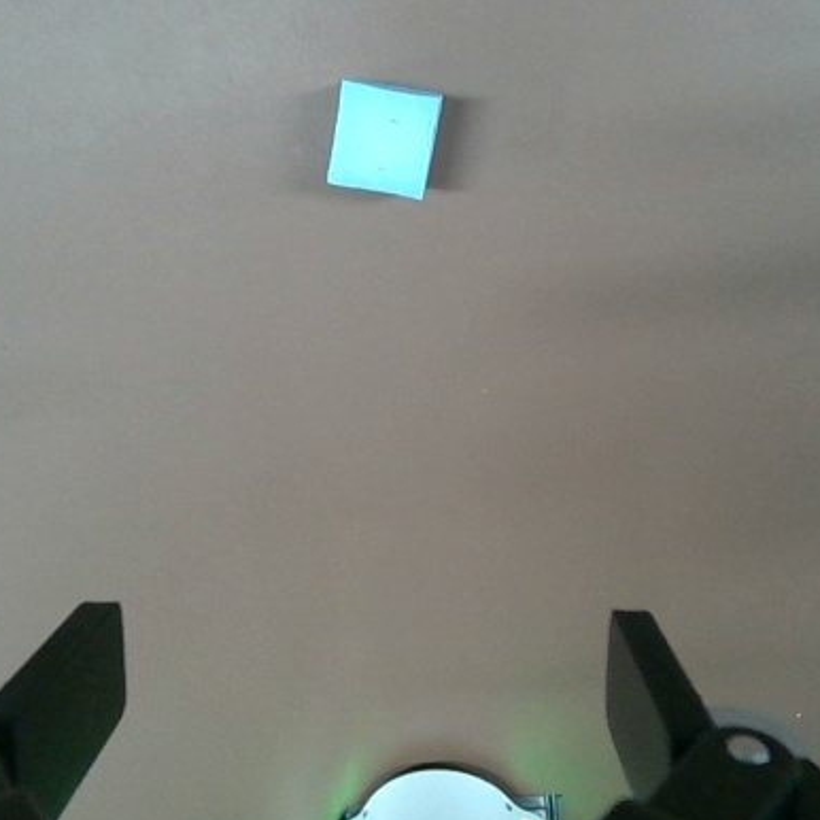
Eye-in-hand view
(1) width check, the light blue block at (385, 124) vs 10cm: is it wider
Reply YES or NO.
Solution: NO.
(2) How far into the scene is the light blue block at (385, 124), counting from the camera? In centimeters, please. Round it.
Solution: 48cm.
